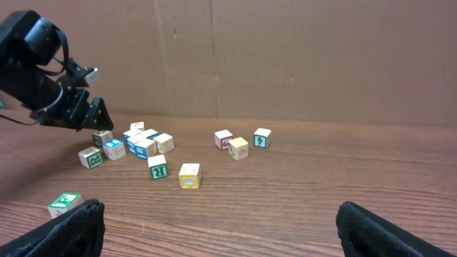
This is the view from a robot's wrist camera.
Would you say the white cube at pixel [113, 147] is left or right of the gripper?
Left
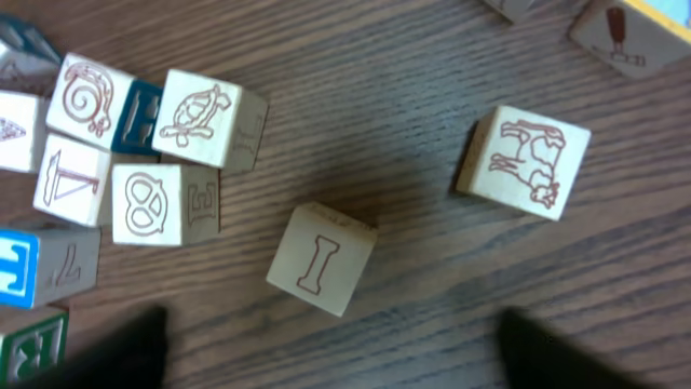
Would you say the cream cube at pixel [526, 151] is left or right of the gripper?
Right
